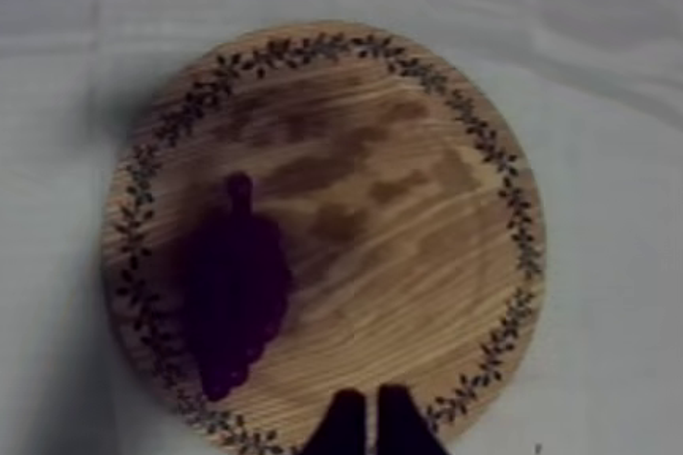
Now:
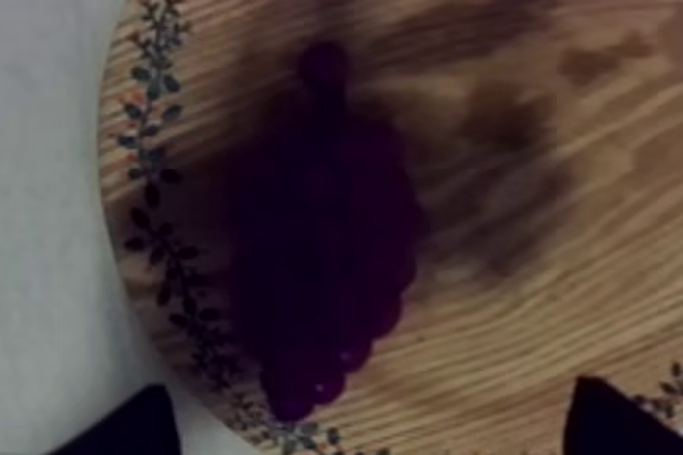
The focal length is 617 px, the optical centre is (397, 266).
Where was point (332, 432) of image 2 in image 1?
[239, 417]
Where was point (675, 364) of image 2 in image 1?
[462, 375]
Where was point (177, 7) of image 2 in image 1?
[154, 153]
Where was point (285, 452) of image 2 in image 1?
[209, 431]
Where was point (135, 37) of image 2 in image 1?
[128, 168]
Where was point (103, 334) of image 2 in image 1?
[93, 352]
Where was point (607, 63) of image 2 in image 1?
[400, 189]
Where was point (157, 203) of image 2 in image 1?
[137, 267]
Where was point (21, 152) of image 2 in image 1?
[50, 231]
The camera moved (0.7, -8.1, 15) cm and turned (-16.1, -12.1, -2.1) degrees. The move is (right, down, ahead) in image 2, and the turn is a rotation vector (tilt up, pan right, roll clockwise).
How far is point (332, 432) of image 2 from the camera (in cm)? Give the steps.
Match in image 1: (239, 417)
Lens distortion: too large to triangulate
Depth by eye ~ 23.8 cm
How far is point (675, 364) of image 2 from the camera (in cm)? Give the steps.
Match in image 1: (462, 375)
Lens distortion: too large to triangulate
Depth by eye ~ 25.1 cm
